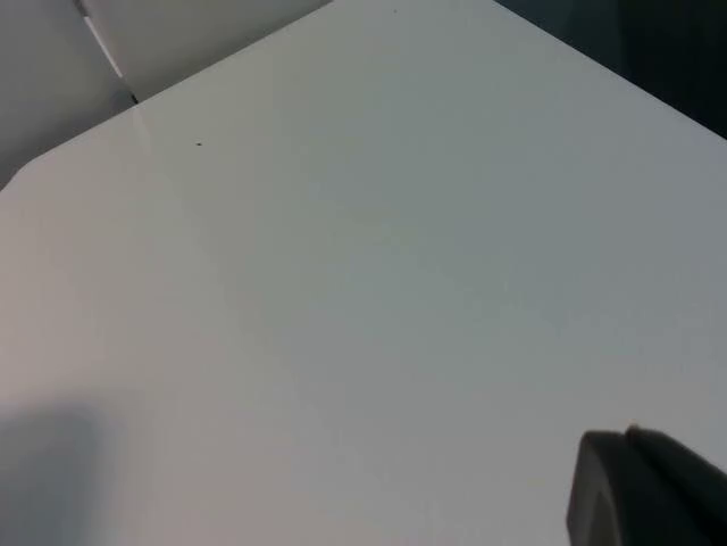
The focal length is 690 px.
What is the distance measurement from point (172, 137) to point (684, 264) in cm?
47.6

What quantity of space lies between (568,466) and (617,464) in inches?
11.56

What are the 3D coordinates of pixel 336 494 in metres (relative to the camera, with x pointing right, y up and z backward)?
(-0.015, -0.118, -0.406)

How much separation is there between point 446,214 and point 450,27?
0.248 metres

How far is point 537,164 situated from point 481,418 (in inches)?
8.52

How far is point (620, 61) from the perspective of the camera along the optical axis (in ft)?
2.850

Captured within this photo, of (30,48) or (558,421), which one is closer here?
(558,421)

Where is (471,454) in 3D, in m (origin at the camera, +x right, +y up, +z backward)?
(0.063, -0.093, -0.398)

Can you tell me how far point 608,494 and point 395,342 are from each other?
1.179 ft

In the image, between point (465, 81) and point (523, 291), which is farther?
point (465, 81)

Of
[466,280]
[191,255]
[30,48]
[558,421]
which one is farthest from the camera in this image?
[30,48]

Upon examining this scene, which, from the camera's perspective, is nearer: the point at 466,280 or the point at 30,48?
the point at 466,280

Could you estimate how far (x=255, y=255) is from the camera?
547 millimetres

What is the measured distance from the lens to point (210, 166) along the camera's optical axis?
0.633 metres

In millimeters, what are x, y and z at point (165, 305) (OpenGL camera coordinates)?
(-153, -10, -538)

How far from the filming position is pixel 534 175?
0.519 m

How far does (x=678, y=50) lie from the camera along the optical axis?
82.1cm

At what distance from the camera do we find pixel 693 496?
0.319ft

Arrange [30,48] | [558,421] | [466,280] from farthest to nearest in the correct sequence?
[30,48], [466,280], [558,421]

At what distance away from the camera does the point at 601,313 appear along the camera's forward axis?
433 millimetres

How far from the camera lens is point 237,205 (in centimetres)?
59.0

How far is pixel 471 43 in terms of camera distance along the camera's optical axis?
64.5cm

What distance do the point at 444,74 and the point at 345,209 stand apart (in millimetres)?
174
